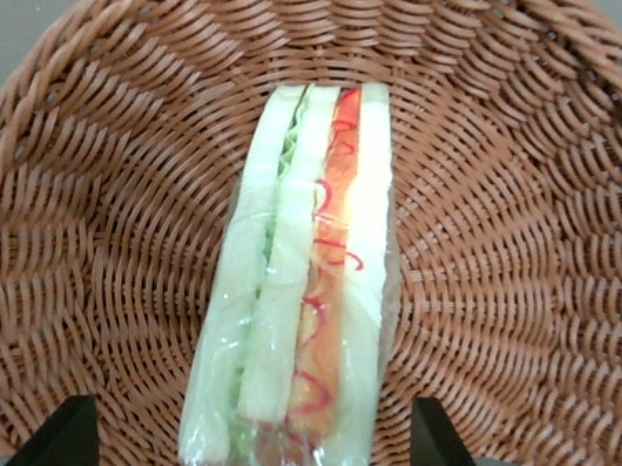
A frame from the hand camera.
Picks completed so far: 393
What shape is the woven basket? The woven basket is round.
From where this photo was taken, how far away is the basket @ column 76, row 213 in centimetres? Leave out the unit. 23
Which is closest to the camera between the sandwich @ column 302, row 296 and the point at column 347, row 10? sandwich @ column 302, row 296
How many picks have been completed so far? So far, 393 picks have been completed.
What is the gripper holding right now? Nothing
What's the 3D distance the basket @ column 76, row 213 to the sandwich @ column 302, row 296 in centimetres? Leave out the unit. 13
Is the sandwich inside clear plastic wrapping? Yes, the sandwich is inside clear plastic wrapping.
